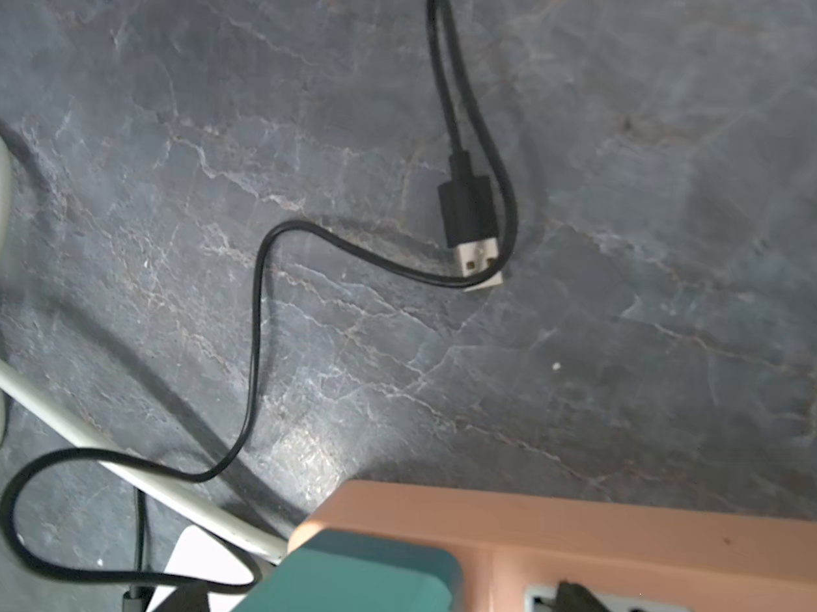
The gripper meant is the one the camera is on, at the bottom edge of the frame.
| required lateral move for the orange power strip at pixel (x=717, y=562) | right |
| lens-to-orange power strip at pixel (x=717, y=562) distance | 0.09 metres |
